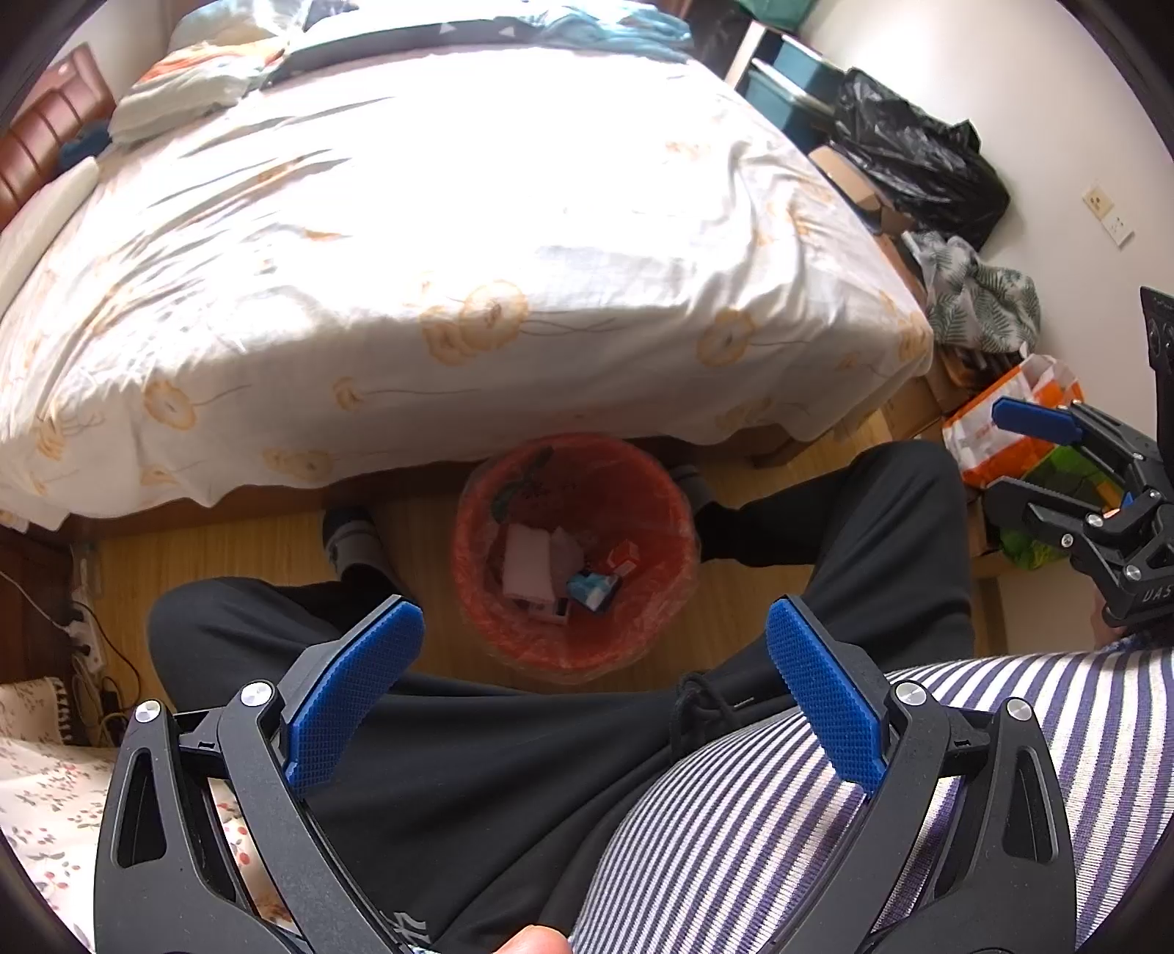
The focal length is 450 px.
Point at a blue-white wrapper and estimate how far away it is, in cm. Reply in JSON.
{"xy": [593, 589], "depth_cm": 64.9}
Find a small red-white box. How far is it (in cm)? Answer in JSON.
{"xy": [624, 567], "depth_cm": 68.3}
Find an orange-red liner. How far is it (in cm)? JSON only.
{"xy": [470, 544], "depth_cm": 54.0}
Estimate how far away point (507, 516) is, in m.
0.668
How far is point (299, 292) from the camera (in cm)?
33.3
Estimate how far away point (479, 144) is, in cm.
45.8
